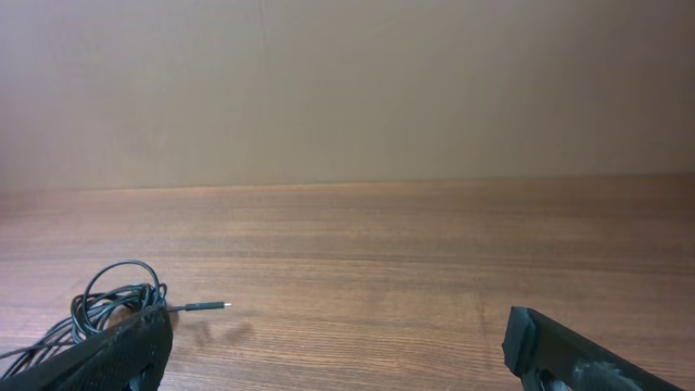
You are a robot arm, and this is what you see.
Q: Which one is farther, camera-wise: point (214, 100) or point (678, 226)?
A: Of point (214, 100) and point (678, 226), the more distant from the viewpoint is point (214, 100).
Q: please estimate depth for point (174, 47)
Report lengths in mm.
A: The range from the camera to point (174, 47) is 583 mm.
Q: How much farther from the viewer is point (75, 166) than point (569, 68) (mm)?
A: The depth offset of point (75, 166) relative to point (569, 68) is 210 mm.
